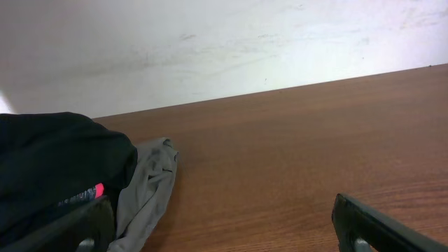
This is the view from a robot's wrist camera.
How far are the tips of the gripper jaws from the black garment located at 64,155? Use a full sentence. The gap from the gripper tips to the black garment located at 64,155 is around 212 millimeters.
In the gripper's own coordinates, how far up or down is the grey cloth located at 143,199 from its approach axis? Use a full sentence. The gripper's vertical error to the grey cloth located at 143,199, expressed in its own frame, is 136 millimeters down.
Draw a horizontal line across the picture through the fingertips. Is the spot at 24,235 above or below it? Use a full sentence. The spot at 24,235 appears below the fingertips in the picture.
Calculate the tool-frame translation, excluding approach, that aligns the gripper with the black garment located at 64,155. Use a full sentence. To line the gripper up with the black garment located at 64,155 in its own frame, it should move 164 millimeters left and 56 millimeters down.
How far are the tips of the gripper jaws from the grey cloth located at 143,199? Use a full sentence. The gap from the gripper tips to the grey cloth located at 143,199 is around 224 millimeters.
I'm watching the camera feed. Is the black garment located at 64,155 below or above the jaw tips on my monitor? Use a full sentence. The black garment located at 64,155 appears above the jaw tips in the photo.
